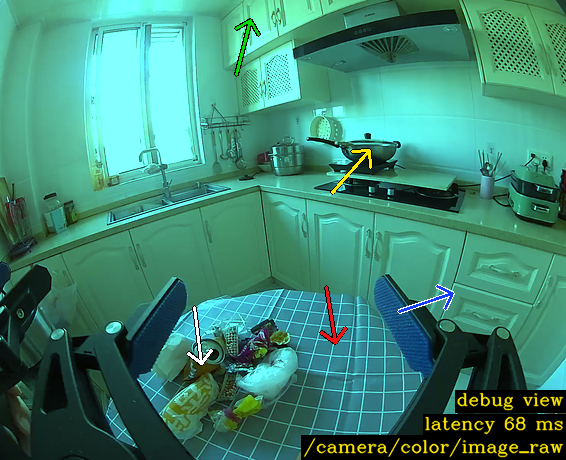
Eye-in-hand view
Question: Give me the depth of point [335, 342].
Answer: Approximately 0.409 m.

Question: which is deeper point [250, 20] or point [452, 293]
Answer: My answer is point [250, 20].

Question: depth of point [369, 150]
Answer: It's 1.083 m away.

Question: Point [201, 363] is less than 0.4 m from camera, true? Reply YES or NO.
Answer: YES.

